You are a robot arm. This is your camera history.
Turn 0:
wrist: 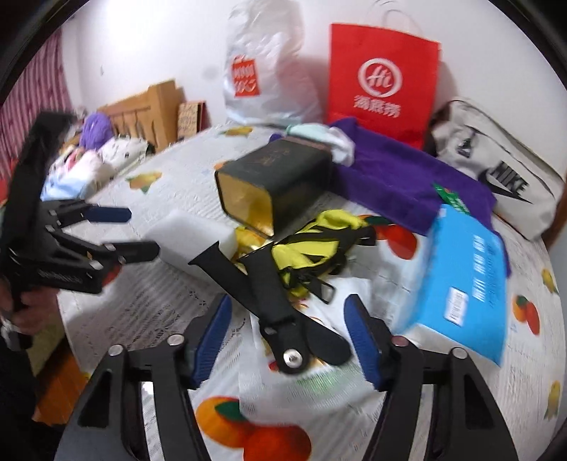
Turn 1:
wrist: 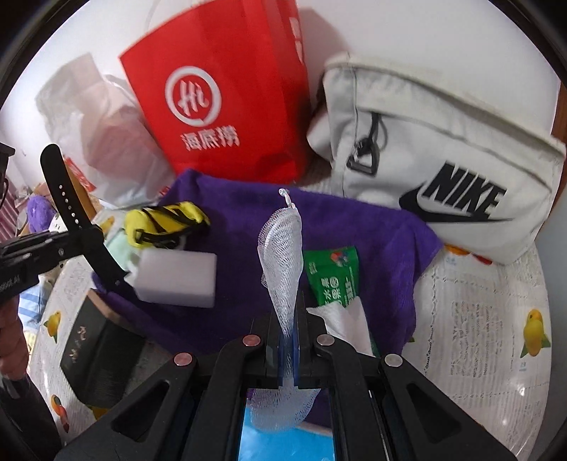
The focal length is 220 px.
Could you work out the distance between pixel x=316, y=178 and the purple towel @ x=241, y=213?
122 millimetres

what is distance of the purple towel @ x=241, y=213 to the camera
278 millimetres

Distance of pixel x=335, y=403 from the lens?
49 millimetres

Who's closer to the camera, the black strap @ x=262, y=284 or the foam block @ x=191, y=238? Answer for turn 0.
The black strap

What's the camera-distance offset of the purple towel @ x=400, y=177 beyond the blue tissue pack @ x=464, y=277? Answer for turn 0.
198 millimetres

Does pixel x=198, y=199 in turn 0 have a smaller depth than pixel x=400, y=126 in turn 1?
No

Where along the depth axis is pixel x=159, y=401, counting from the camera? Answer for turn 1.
48 millimetres

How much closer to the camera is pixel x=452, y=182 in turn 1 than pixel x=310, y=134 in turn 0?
142 millimetres

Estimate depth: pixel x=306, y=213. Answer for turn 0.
254 millimetres

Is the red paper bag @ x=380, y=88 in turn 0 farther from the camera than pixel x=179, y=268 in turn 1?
Yes

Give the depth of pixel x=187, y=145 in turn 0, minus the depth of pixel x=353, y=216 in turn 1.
190 millimetres

